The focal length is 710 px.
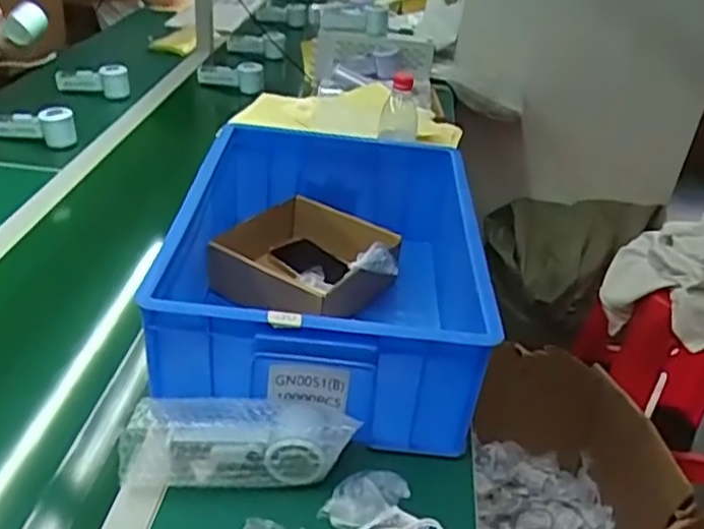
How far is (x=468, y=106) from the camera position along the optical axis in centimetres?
175.2

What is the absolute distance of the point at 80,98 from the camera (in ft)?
5.050

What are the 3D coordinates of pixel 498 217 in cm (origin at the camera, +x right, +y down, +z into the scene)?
(39.0, -12.6, 188.9)

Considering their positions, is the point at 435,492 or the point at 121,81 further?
the point at 121,81

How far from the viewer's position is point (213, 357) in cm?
67.9

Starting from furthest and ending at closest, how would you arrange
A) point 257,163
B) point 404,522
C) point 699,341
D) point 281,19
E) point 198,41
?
1. point 281,19
2. point 198,41
3. point 699,341
4. point 257,163
5. point 404,522

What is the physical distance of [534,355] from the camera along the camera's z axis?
1475 millimetres

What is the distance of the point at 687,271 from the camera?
1.372 metres

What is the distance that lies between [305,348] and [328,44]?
1099 mm

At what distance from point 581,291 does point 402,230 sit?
0.818 metres

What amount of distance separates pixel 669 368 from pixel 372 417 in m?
1.212

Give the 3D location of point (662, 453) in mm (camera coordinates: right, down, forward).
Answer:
(598, 362, 1364)

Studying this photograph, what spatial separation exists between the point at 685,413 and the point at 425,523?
1445 mm

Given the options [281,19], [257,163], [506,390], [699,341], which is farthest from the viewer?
[281,19]

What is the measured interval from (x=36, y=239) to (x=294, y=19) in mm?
1113

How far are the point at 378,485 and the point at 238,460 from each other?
0.450ft

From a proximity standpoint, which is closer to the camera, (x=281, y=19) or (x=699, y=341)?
(x=699, y=341)

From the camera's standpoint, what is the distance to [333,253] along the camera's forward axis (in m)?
1.038

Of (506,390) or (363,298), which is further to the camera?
(506,390)

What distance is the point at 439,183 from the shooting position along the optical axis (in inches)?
40.33

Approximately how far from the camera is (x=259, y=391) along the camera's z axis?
2.313 ft

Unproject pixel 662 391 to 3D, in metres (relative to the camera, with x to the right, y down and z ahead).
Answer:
(0.781, 0.318, 1.781)

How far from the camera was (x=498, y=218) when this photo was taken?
6.175ft
